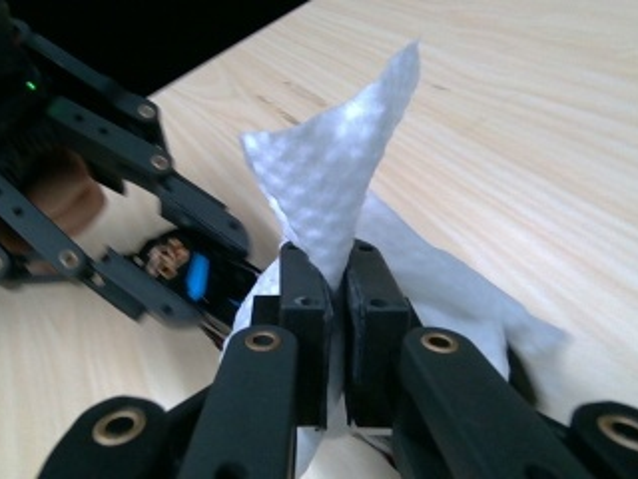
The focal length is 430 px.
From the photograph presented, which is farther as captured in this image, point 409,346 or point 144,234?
point 144,234

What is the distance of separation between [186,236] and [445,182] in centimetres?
13.9

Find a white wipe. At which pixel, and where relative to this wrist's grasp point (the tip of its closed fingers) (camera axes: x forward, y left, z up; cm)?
(329, 190), offset (-2.4, -0.3, 1.6)

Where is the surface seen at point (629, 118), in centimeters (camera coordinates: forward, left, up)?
(22.6, -15.2, 5.9)

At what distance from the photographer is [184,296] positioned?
144 mm

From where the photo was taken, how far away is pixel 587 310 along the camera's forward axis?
0.17m

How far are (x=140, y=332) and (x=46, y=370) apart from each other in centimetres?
5.8

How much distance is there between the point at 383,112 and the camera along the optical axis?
86 millimetres

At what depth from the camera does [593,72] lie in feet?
0.83

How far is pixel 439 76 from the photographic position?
0.29 meters

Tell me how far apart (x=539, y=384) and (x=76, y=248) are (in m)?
0.17

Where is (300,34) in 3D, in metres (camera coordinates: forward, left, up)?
(0.396, 0.018, 0.188)

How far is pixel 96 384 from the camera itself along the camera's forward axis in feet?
0.68

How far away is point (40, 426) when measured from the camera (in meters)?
0.20

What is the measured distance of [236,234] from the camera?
0.504 ft

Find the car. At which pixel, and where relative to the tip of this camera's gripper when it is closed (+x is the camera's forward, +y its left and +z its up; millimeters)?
[180,264], offset (37, 48, -2)

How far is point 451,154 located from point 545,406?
0.14 meters

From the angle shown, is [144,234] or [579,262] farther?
[144,234]

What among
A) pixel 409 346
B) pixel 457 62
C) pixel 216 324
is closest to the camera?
pixel 409 346
